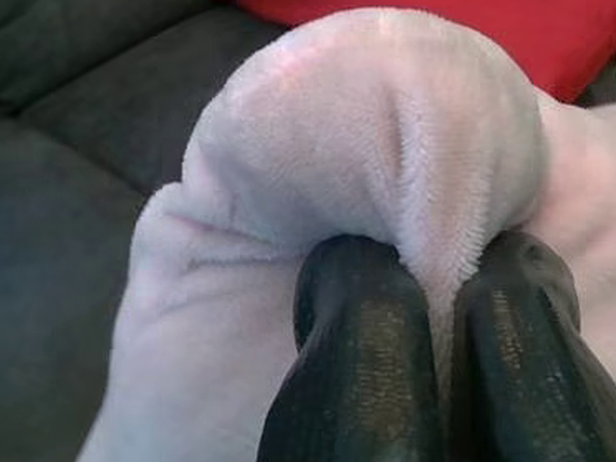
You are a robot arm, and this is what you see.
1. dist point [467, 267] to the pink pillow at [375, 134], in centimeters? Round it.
2cm
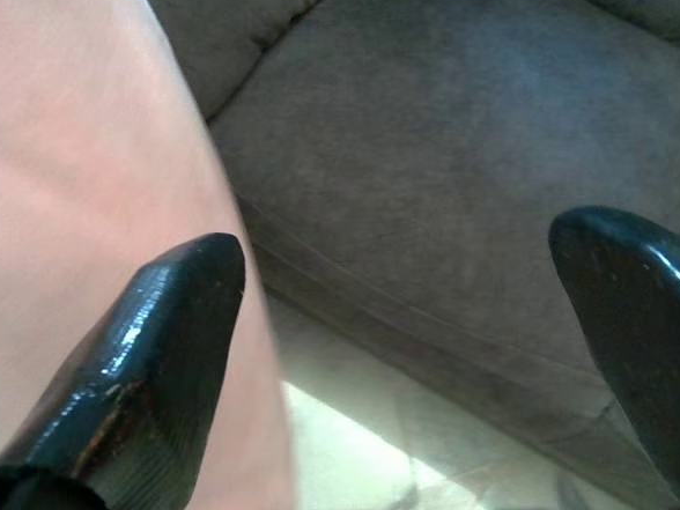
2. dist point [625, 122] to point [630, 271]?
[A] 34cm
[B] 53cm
B
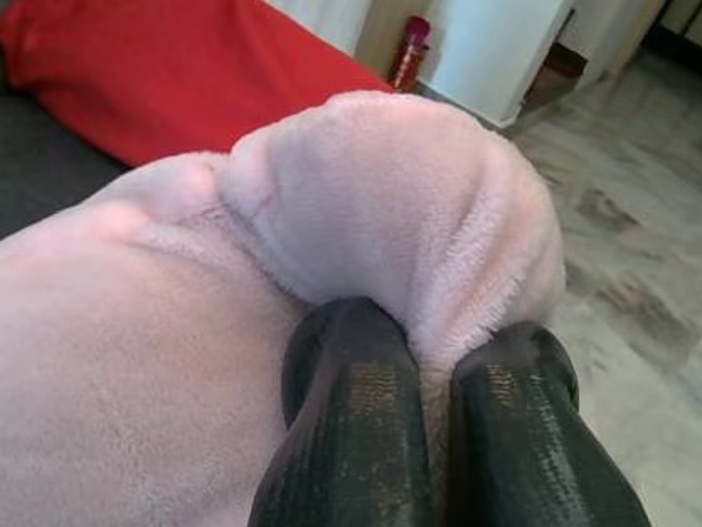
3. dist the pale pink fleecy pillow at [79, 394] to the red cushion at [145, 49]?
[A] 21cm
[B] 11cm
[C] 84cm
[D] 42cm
C
